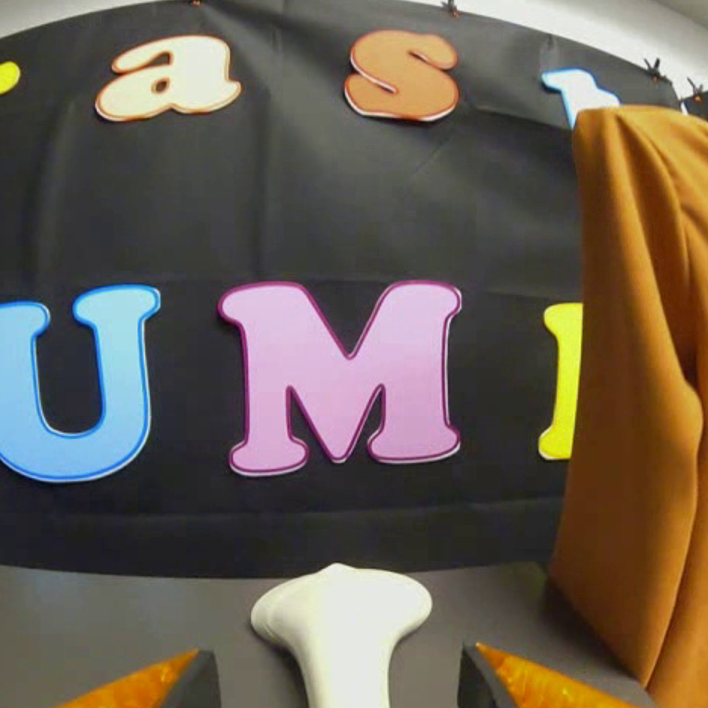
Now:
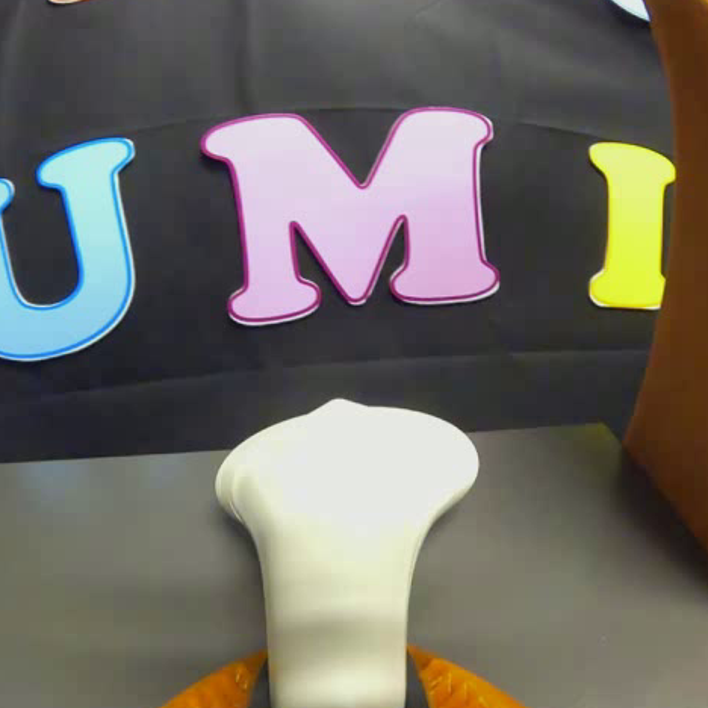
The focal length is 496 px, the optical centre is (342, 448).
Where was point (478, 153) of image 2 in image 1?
[448, 325]
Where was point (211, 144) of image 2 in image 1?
[226, 307]
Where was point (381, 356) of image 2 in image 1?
[357, 507]
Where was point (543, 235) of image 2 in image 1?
[501, 395]
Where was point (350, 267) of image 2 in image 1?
[334, 429]
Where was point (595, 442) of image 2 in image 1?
[527, 577]
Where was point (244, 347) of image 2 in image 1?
[239, 492]
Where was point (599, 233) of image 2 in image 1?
[549, 392]
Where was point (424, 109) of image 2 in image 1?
[406, 282]
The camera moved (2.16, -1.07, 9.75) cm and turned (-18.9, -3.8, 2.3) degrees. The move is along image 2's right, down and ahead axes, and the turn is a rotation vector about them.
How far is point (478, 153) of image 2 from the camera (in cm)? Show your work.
Same point in image 1: (448, 325)
Lens distortion: too large to triangulate
Estimated depth: about 52.3 cm
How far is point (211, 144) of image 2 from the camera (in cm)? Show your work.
Same point in image 1: (226, 307)
Lens distortion: too large to triangulate
Estimated depth: about 48.0 cm
